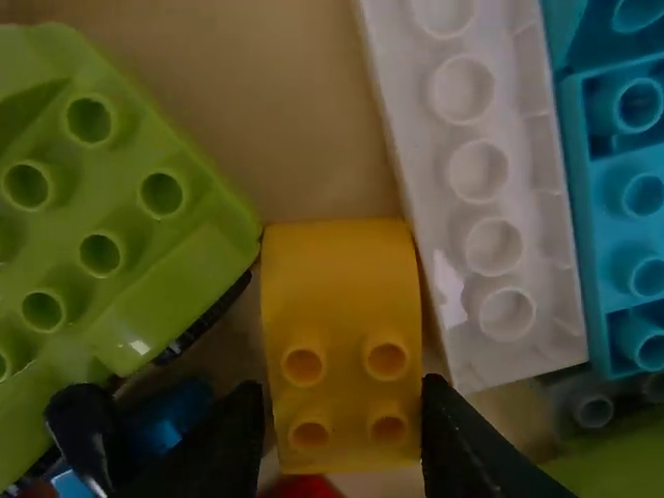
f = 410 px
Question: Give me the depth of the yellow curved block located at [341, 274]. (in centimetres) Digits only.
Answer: 8.1

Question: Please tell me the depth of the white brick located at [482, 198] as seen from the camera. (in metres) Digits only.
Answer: 0.081

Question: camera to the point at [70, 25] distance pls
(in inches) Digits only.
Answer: 3.3

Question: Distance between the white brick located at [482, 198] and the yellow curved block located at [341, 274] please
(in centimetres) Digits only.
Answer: 3.2

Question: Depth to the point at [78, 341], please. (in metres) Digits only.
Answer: 0.078

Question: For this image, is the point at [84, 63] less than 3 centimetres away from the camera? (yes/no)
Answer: no

